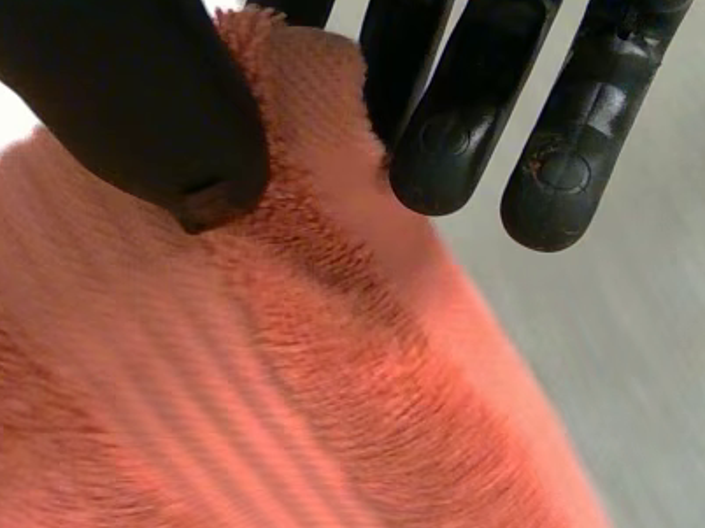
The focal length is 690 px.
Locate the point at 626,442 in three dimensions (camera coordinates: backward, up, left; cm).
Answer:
(-54.4, -13.8, -21.2)

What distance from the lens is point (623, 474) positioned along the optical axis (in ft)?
1.771

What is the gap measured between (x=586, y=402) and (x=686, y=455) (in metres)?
0.079

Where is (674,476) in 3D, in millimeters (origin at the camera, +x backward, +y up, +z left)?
(-526, -158, -240)

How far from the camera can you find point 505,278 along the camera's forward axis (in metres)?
0.612

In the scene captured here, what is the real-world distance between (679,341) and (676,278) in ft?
0.165

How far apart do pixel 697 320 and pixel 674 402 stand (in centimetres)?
6.6

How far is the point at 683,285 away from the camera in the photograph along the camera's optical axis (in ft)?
1.814

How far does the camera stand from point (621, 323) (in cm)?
56.5

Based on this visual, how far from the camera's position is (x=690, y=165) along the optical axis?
571mm

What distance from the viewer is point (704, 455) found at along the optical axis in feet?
1.711

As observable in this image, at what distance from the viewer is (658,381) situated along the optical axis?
545mm

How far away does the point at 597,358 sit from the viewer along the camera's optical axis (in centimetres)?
56.7

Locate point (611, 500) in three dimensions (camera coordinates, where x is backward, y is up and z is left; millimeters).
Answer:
(-539, -180, -197)

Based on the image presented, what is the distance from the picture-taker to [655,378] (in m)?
0.546
